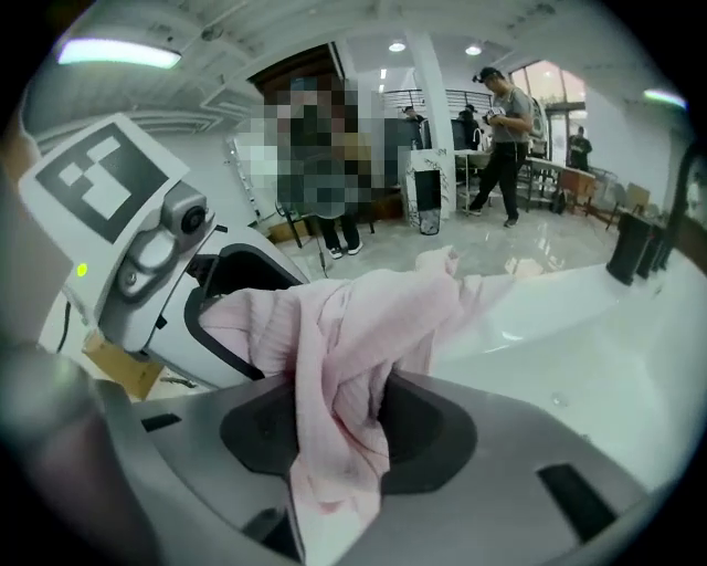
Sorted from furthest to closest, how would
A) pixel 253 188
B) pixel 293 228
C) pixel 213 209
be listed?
1. pixel 253 188
2. pixel 213 209
3. pixel 293 228

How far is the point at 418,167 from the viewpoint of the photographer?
1.373m

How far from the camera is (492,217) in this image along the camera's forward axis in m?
1.605

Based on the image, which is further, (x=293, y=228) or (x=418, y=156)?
(x=293, y=228)

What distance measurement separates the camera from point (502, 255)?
1023 millimetres

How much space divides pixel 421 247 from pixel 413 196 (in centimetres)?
64.5

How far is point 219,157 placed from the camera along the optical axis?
7.453ft

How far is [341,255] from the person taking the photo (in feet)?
5.078

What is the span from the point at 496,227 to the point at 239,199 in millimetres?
4378

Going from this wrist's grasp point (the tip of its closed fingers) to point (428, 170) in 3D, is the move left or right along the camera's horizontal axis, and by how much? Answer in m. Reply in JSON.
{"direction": "right", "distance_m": 0.788}

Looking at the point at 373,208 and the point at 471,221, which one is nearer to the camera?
the point at 471,221

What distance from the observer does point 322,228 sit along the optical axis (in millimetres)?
1398

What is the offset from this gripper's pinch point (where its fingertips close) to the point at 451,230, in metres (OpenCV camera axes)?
(1.043, -0.654, 1.405)

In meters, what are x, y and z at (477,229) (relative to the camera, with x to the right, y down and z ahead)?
(1.312, -0.615, 1.422)

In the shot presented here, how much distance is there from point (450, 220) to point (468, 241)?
1.981 ft

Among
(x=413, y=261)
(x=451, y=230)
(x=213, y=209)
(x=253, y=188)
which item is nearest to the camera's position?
(x=413, y=261)

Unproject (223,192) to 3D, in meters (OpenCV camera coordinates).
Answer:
(-2.448, -1.856, 2.496)

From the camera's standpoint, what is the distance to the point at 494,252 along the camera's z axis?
1.074 meters

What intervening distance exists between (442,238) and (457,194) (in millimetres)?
1031

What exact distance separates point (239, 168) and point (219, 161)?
54.1cm

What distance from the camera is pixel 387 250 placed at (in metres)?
1.451

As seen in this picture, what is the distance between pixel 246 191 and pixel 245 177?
1.082 feet

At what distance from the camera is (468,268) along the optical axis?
101.1 cm

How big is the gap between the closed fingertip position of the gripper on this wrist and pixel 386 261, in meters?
1.269

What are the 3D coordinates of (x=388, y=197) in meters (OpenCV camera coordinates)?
(0.504, -1.223, 2.032)

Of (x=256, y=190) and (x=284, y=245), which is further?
(x=256, y=190)
